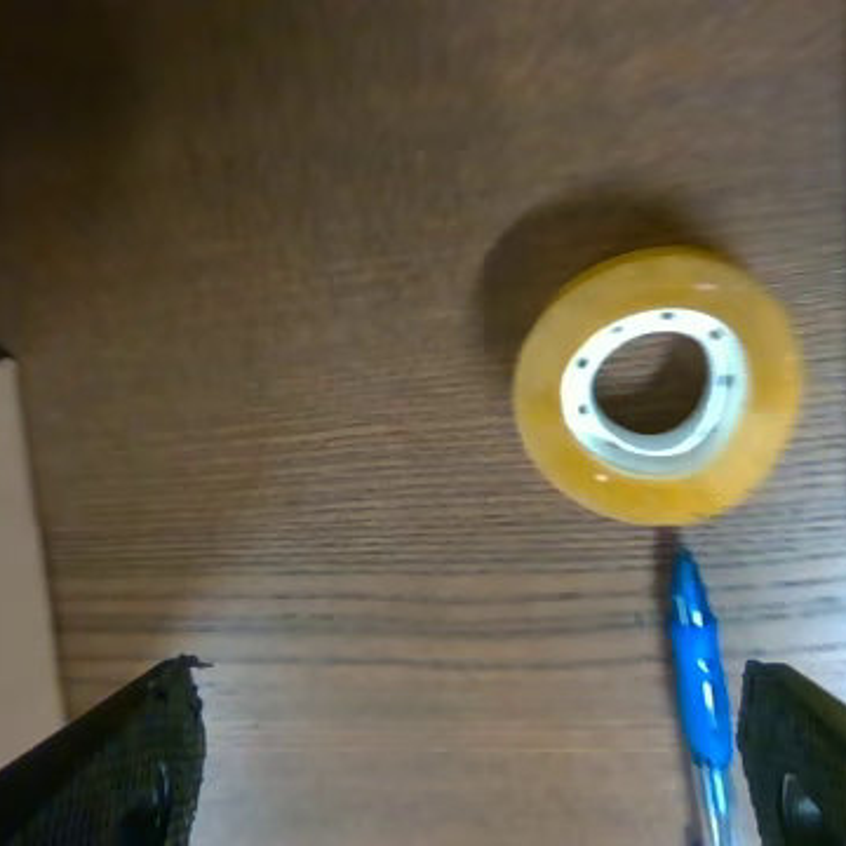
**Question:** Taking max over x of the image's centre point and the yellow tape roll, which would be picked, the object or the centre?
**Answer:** The object.

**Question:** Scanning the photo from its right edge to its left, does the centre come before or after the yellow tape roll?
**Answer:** After.

